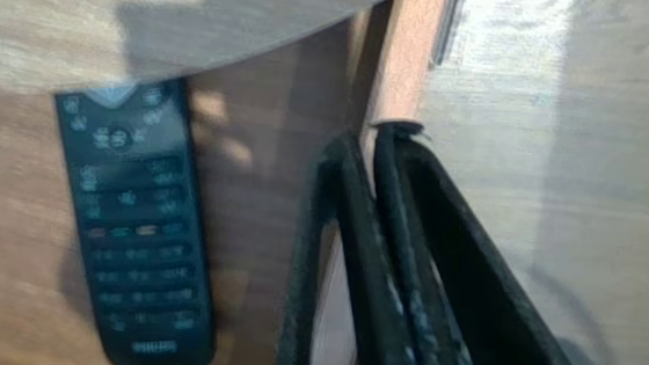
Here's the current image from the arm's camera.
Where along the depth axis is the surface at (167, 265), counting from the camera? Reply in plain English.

Estimated at 29.0 cm.

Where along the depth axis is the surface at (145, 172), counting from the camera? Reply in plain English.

Estimated at 28.1 cm.

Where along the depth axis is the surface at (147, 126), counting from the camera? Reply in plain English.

Estimated at 27.6 cm.

